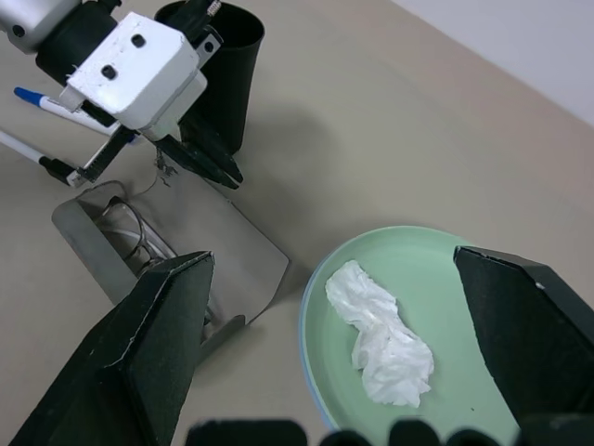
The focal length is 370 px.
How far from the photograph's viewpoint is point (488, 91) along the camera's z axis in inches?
18.75

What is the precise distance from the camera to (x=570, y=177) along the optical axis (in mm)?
402

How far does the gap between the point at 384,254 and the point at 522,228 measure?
15.9 centimetres

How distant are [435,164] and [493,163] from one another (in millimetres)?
73

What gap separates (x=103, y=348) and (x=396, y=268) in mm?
251

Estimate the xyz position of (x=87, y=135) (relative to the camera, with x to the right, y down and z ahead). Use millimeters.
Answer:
(-181, -78, 320)

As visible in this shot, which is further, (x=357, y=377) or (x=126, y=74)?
(x=357, y=377)

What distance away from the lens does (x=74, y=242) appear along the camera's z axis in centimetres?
24.3

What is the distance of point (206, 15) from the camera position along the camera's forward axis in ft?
0.591

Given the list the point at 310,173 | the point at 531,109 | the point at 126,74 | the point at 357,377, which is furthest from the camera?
the point at 531,109

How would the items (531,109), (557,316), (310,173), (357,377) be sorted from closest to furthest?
(557,316) < (357,377) < (310,173) < (531,109)

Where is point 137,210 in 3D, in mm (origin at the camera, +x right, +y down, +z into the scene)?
(-120, -10, 282)

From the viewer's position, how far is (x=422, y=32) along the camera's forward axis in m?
0.543

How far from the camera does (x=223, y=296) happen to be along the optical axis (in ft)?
0.836

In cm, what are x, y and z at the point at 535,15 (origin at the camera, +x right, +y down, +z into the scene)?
(32.4, -27.6, 47.8)

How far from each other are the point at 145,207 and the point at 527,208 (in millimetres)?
360

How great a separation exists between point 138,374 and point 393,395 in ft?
0.678

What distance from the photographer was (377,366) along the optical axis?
0.234 metres

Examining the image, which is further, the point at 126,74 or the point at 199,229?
the point at 199,229

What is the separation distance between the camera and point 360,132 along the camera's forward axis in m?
0.390

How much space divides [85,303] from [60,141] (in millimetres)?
156

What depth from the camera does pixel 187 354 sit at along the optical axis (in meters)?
0.080

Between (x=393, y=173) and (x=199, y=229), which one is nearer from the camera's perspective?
(x=199, y=229)
